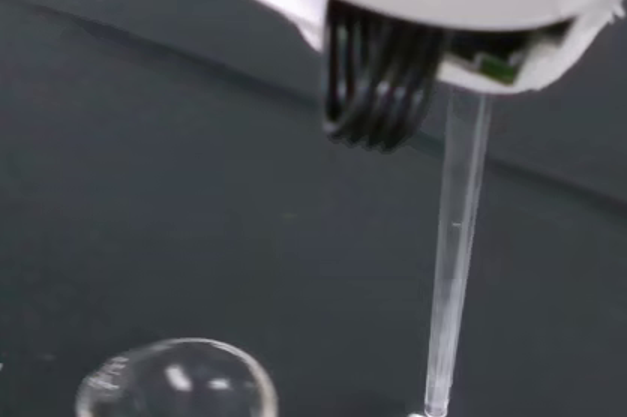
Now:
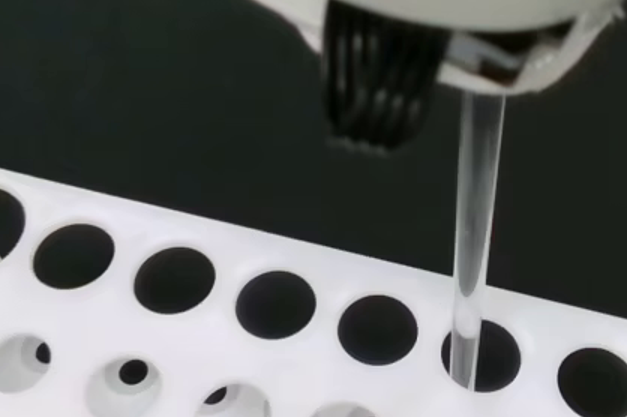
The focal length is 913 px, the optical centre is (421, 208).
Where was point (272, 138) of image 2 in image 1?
[586, 401]
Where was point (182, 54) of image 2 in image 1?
[509, 318]
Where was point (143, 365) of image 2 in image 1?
out of view
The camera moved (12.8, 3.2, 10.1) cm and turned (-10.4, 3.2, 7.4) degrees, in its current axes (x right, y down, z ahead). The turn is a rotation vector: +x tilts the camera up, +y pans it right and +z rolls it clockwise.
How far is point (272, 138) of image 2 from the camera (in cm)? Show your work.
Same point in image 1: (586, 401)
Lens distortion: small
Corrected for the turn = (586, 401) rotated by (10.4, -3.2, -7.4) degrees = (543, 213)
Parallax in x = 543 - 272 = 271 px
Pixels from centre = 543 - 421 = 122 px
Depth = (focal length · move right - pixels from centre · move ahead) / parallax = (913 · 12.8 - 122 · 10.1) / 271 = (11686.4 - 1232.2) / 271 = 10454.2 / 271 = 38.6 cm
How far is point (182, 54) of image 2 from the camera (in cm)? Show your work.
Same point in image 1: (509, 318)
Lens distortion: small
Corrected for the turn = (509, 318) rotated by (10.4, -3.2, -7.4) degrees = (460, 143)
Parallax in x = 460 - 182 = 278 px
Pixels from centre = 460 - 421 = 39 px
Depth = (focal length · move right - pixels from centre · move ahead) / parallax = (913 · 12.8 - 39 · 10.1) / 278 = (11686.4 - 393.9) / 278 = 11292.5 / 278 = 40.6 cm
